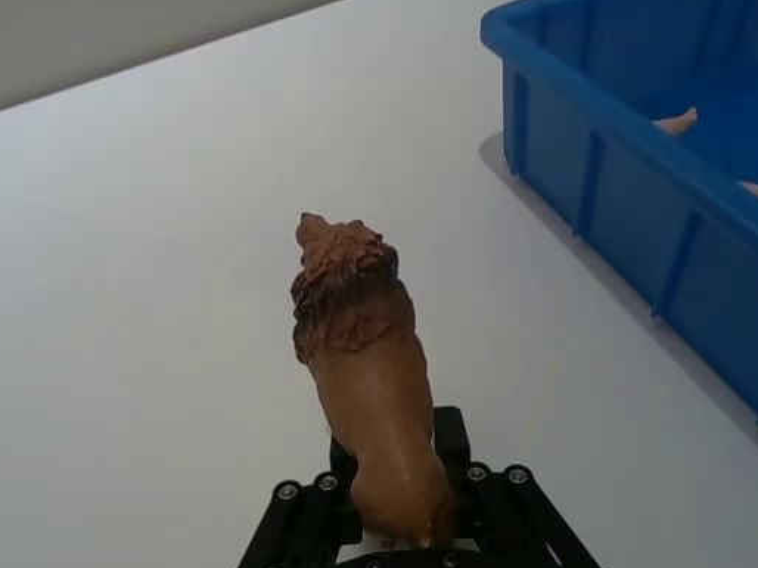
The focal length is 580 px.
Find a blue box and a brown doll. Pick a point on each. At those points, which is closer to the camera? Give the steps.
Blue box: pixel (726, 22), depth ≈ 27.3 cm
Brown doll: pixel (356, 340), depth ≈ 14.2 cm
Comparison: 14.2 < 27.3
Closer: brown doll
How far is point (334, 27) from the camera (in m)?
0.368
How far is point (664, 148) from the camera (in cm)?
16.0
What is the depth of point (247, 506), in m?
0.186
